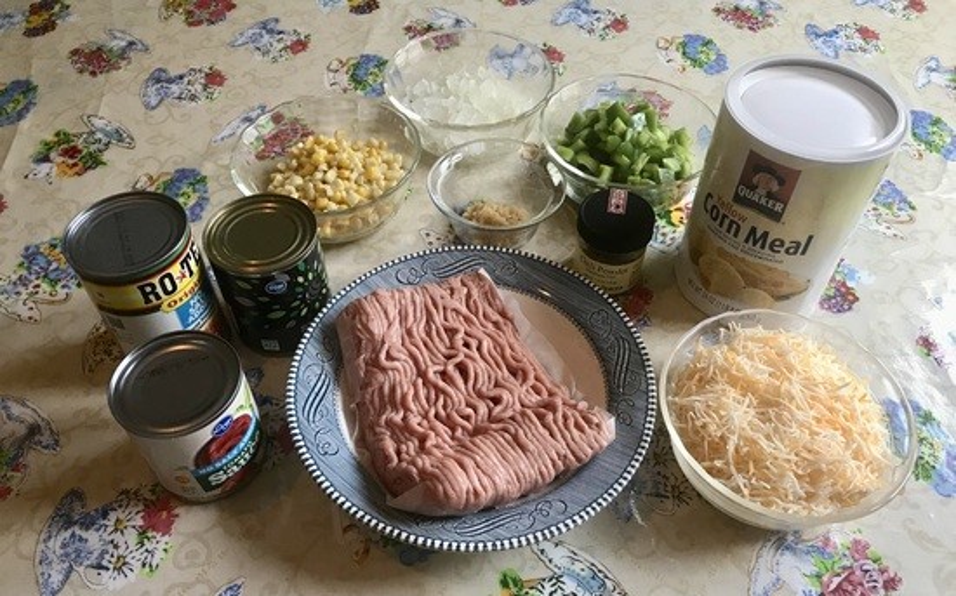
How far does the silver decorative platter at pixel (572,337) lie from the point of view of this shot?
Around 84.5 centimeters.

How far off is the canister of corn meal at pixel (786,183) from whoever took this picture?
Around 77.9 centimeters.

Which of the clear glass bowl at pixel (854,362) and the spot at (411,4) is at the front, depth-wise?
The clear glass bowl at pixel (854,362).

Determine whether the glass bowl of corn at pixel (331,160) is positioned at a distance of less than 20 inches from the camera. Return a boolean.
False

